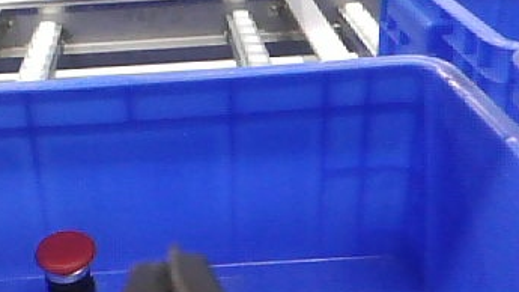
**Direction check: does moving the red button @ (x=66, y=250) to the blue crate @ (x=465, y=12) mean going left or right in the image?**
Right.

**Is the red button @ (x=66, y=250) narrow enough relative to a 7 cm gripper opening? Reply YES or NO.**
YES.

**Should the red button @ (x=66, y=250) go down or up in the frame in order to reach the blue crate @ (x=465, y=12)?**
Up.

